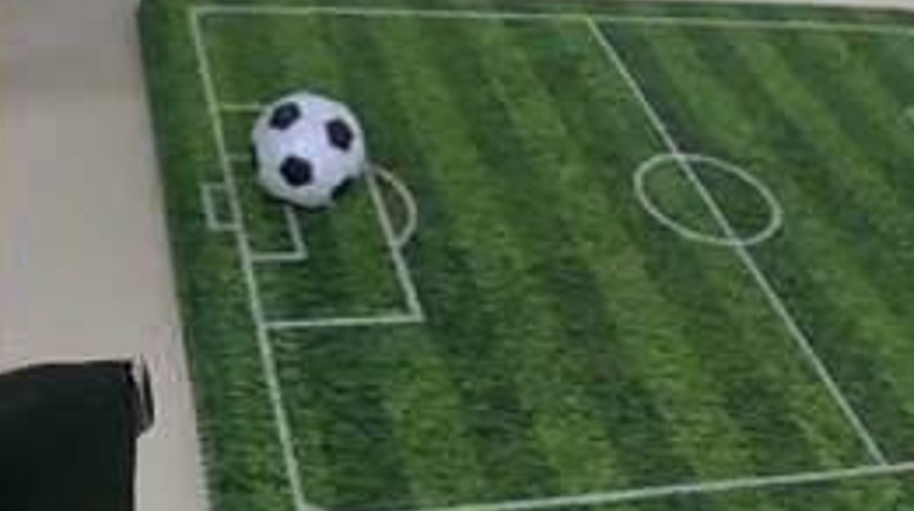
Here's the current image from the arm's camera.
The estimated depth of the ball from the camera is 0.27 meters.
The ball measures 0.02 meters across.
